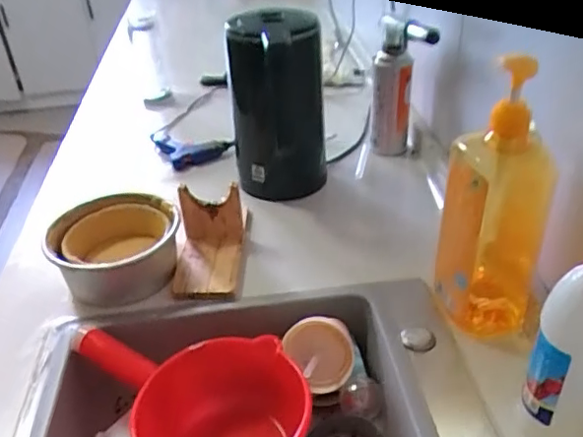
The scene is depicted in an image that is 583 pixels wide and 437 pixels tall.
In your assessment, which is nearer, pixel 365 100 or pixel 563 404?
pixel 563 404

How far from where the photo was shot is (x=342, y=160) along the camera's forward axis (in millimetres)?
982

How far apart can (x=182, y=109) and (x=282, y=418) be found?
2.282ft

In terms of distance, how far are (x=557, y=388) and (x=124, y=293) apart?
472mm

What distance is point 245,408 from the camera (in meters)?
0.641

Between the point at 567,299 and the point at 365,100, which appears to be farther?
the point at 365,100

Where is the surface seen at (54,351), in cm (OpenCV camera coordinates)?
(-26.0, 14.7, 62.5)

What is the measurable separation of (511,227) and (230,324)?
0.330 meters

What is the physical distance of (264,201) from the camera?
877 mm

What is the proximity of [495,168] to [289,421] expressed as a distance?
35.1 cm

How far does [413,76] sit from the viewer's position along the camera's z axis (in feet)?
3.107

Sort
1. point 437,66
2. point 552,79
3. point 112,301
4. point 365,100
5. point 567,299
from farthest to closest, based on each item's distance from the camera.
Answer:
1. point 365,100
2. point 437,66
3. point 112,301
4. point 552,79
5. point 567,299

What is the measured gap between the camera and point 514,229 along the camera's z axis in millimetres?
604

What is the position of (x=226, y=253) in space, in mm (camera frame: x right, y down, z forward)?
(-87, 46, 752)

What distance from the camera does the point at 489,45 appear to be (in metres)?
0.832

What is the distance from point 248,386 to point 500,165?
35.6 centimetres

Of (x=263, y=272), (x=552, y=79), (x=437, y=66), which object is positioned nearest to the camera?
(x=552, y=79)

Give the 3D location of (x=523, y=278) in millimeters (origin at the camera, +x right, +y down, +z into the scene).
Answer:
(261, 67, 641)

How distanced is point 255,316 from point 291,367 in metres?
0.074

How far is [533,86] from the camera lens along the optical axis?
0.514 metres

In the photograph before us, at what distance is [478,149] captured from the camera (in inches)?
22.00

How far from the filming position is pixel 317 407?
639 millimetres

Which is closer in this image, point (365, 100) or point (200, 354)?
point (200, 354)
